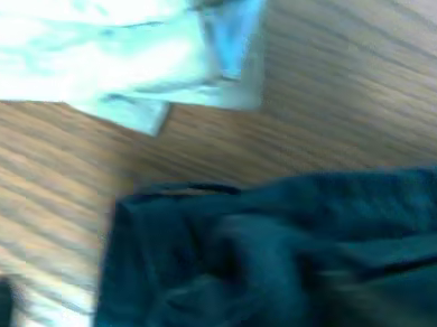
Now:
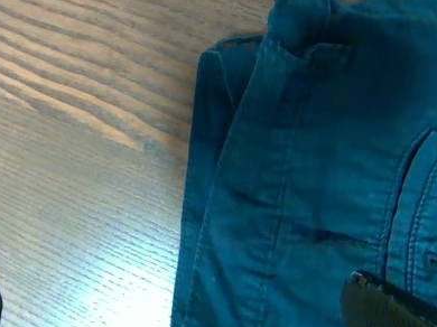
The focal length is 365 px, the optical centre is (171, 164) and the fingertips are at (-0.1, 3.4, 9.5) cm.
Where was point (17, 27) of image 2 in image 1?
out of view
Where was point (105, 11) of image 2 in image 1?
out of view
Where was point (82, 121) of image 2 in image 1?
out of view
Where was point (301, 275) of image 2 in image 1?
out of view
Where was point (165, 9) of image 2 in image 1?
[51, 145]
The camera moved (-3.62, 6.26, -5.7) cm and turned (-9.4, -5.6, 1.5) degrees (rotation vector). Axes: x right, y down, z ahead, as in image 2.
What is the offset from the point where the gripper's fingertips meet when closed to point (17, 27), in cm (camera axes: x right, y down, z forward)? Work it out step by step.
In image 1: out of view, so can't triangulate
Estimated depth ≈ 24.2 cm
Right of the camera = (x - centre x) * depth / focal length = (17 - 171) * 24.2 / 365 = -10.2 cm
Down from the camera = (y - centre y) * depth / focal length = (27 - 164) * 24.2 / 365 = -9.1 cm
Offset = (right, down, depth) - fingertips = (-10.2, -9.1, 24.2) - (-0.1, 3.4, 9.5) = (-10.1, -12.5, 14.7) cm
Would closing now pinch that exact spot? no
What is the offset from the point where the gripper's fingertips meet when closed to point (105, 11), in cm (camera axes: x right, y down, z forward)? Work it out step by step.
In image 1: out of view, so can't triangulate
Estimated depth ≈ 23.5 cm
Right of the camera = (x - centre x) * depth / focal length = (105 - 171) * 23.5 / 365 = -4.2 cm
Down from the camera = (y - centre y) * depth / focal length = (11 - 164) * 23.5 / 365 = -9.9 cm
Offset = (right, down, depth) - fingertips = (-4.2, -9.9, 23.5) - (-0.1, 3.4, 9.5) = (-4.1, -13.3, 14.0) cm
Would closing now pinch that exact spot? no
